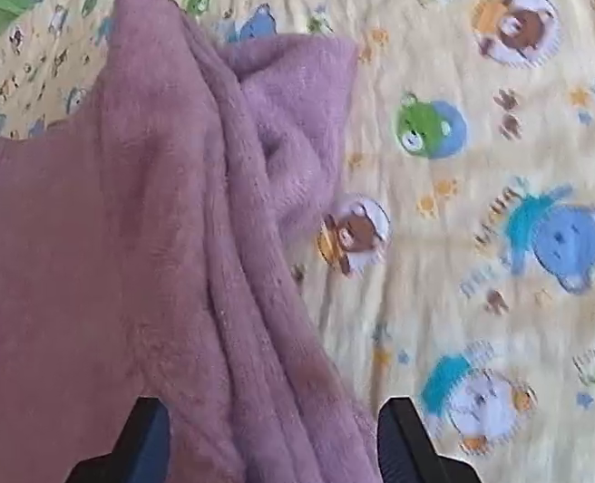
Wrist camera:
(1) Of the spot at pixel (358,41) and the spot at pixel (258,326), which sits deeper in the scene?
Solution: spot at pixel (358,41)
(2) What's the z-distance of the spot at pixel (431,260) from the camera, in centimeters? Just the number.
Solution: 18.4
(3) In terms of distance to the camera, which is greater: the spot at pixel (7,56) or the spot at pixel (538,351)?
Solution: spot at pixel (7,56)
